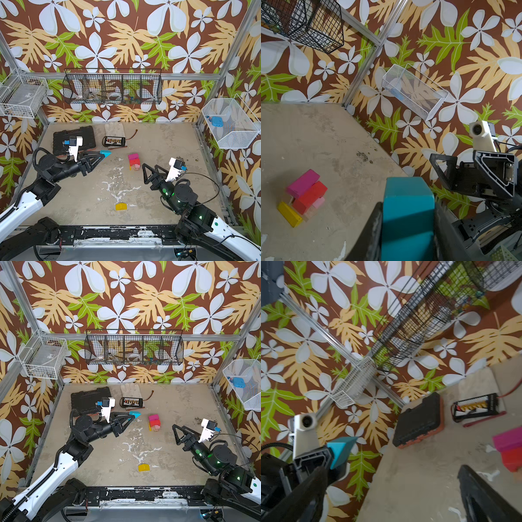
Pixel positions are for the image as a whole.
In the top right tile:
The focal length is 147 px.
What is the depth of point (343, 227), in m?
0.388
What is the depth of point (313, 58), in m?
0.582
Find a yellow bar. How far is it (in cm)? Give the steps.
Pixel: (290, 213)
Endpoints: (279, 203), (299, 224)
Size in pixels = sqrt((299 - 279)^2 + (224 - 203)^2) = 29 px
Real size ≈ 6.2 cm
Depth = focal length * real size / size in pixels = 147 * 6.2 / 29 = 31.4 cm
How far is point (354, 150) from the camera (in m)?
0.634
